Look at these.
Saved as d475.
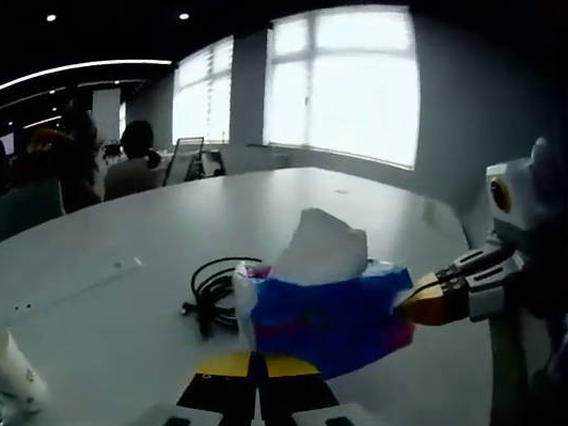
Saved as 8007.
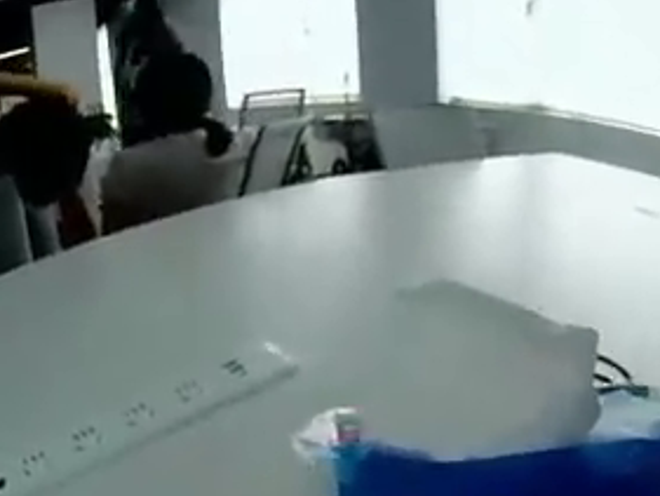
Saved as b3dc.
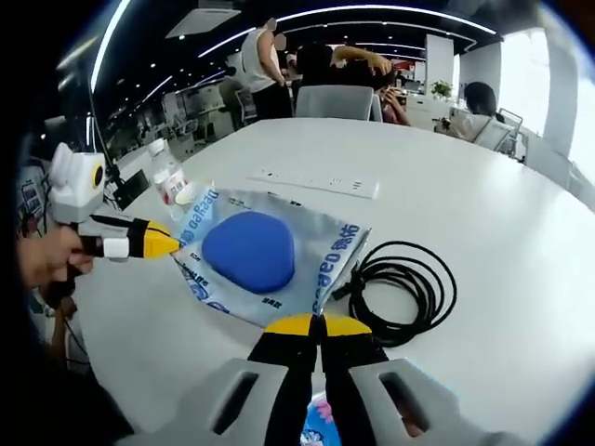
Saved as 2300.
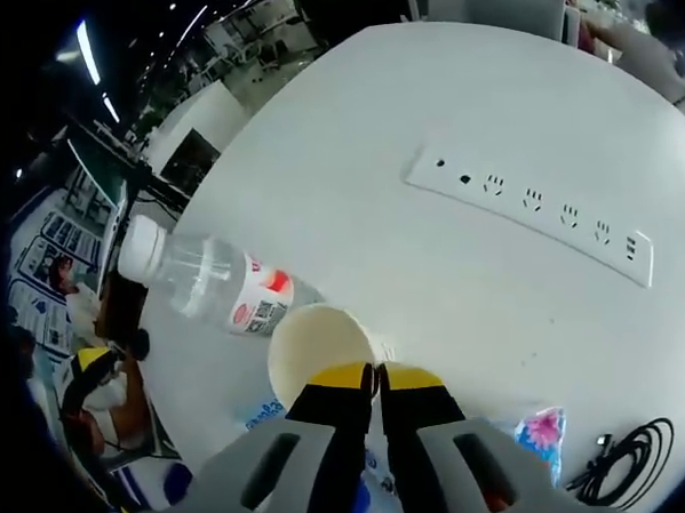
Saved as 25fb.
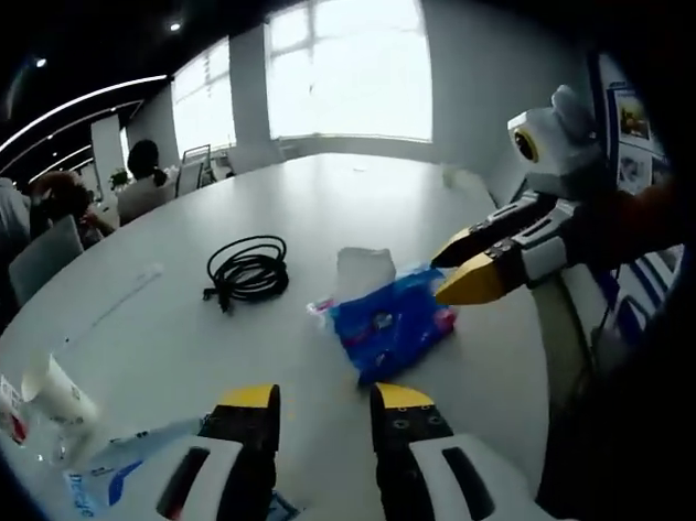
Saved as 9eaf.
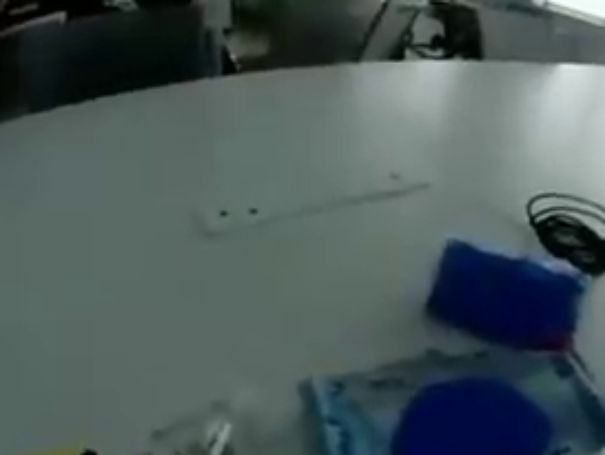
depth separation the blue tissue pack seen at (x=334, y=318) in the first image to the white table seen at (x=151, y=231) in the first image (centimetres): 35
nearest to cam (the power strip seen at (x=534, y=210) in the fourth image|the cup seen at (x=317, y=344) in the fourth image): cup
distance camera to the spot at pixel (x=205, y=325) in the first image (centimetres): 24
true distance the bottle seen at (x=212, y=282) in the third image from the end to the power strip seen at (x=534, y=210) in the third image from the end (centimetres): 27
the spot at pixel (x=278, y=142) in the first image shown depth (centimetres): 273
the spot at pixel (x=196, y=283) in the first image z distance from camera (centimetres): 31
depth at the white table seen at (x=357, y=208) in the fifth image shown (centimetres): 50
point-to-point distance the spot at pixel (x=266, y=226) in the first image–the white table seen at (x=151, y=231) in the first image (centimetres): 28
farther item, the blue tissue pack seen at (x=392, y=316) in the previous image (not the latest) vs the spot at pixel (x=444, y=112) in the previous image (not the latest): spot at pixel (x=444, y=112) in the previous image (not the latest)
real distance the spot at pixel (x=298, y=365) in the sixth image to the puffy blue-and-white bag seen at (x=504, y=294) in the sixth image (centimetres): 18
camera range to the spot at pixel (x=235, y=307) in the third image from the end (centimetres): 13
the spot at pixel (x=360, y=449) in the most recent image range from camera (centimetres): 28
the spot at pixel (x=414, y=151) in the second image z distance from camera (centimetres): 162
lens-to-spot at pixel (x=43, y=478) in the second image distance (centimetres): 28
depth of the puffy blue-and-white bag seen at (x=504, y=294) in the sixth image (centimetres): 37
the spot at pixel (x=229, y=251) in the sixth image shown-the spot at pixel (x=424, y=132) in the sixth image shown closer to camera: spot at pixel (x=229, y=251) in the sixth image shown
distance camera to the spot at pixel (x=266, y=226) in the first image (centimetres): 51
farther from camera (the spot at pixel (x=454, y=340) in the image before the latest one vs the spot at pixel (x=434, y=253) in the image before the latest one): spot at pixel (x=434, y=253) in the image before the latest one
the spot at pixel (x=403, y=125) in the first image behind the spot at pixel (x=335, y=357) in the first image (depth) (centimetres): 162
